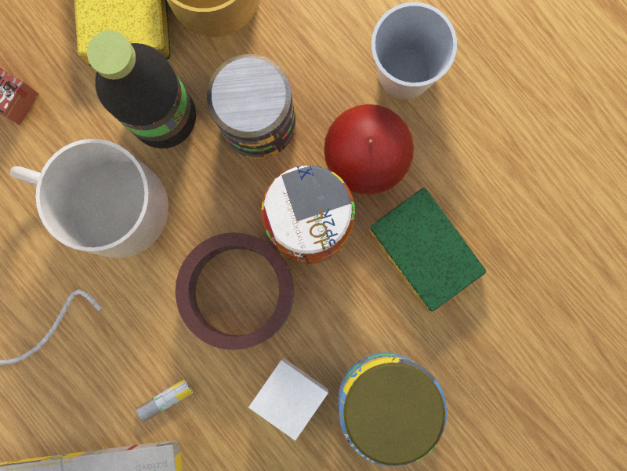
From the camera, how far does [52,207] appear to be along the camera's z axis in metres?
0.880

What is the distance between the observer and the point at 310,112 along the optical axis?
0.949m

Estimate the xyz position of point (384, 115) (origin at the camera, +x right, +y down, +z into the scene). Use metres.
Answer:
(0.059, -0.099, 0.885)

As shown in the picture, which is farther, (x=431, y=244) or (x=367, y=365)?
(x=431, y=244)

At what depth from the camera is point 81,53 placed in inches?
36.04

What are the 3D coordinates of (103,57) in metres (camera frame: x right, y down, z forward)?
(-0.142, -0.120, 0.720)

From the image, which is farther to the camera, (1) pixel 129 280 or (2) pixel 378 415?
(1) pixel 129 280

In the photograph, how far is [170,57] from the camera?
0.955 metres

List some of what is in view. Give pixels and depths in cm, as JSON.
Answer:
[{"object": "jar", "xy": [308, 213], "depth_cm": 82.2}, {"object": "can", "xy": [252, 105], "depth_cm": 82.7}]

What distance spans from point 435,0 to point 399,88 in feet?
0.414

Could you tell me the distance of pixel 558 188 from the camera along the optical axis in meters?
0.941

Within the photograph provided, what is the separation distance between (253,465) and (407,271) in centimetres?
21.6

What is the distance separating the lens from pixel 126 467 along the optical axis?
2.929ft

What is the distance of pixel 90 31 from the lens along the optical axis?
3.006 feet

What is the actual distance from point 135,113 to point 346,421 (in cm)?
28.0

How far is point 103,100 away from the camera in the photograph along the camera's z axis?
31.71 inches

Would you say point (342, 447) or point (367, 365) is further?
point (342, 447)
